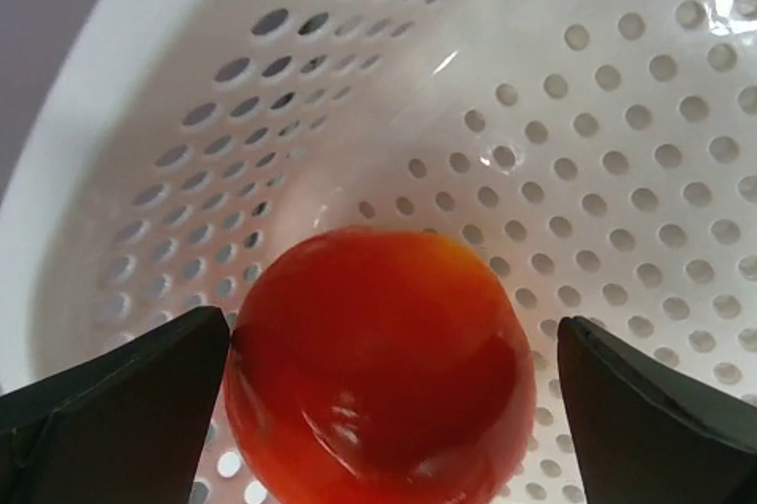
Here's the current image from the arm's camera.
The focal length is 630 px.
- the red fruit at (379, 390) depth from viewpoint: 128 millimeters.
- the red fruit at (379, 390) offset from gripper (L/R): Left by 1 millimeter.
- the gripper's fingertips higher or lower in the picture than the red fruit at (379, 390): Higher.
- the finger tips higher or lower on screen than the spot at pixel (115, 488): Higher.
